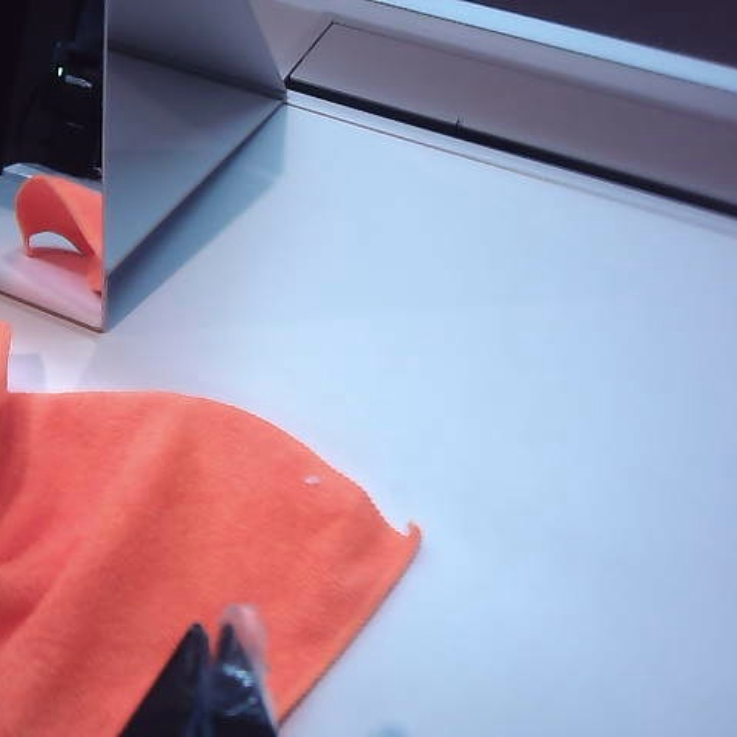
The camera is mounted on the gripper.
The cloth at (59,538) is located nineteen centimetres from the end effector's fingertips.
